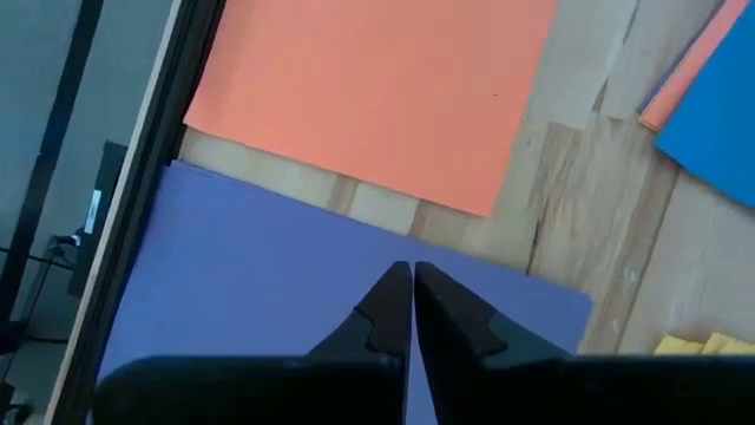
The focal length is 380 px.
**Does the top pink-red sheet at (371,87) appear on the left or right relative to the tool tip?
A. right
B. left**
B

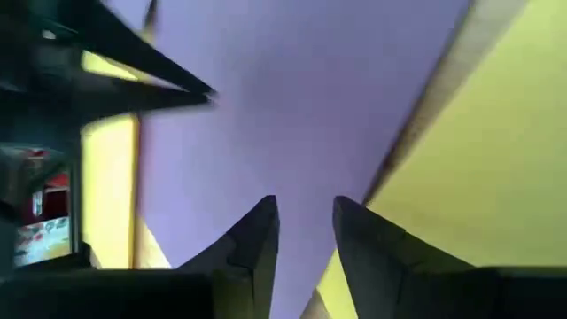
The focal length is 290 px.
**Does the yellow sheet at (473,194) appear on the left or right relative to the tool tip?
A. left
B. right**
B

